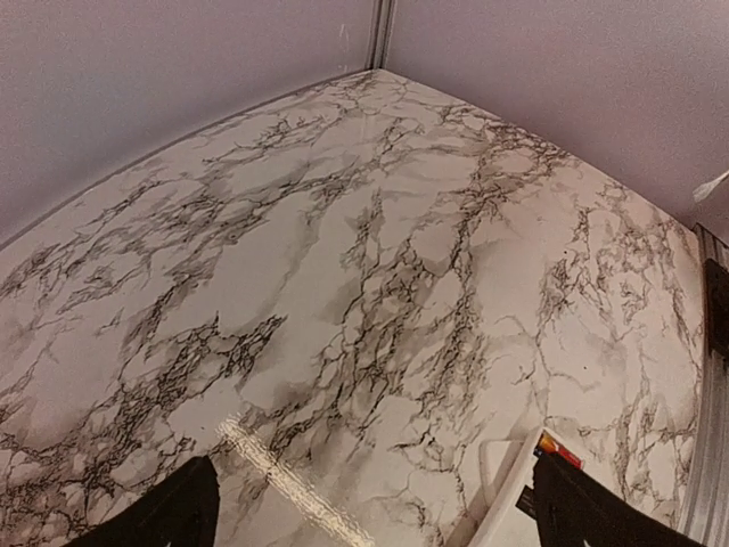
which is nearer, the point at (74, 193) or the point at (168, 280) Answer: point at (168, 280)
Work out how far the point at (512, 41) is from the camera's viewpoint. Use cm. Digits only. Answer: 56.8
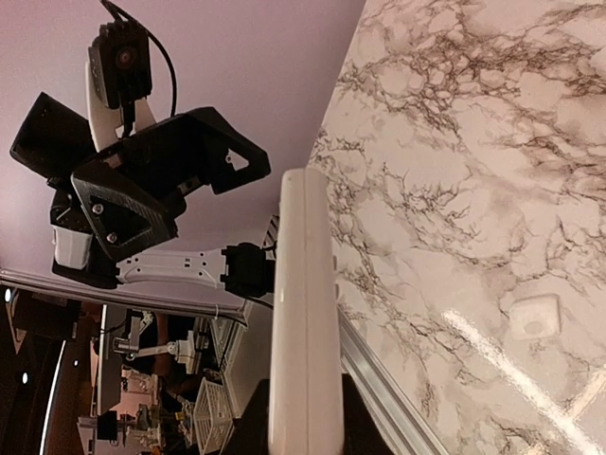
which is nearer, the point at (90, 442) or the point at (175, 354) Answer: point at (175, 354)
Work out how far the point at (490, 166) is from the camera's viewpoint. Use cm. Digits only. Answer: 29.7
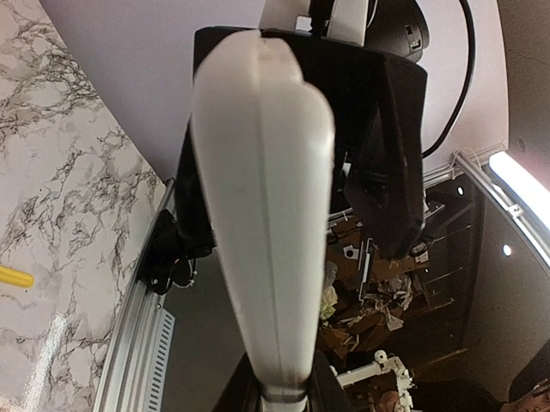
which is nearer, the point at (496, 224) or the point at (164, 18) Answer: point at (164, 18)
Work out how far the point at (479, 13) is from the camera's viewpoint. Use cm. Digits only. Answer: 45.7
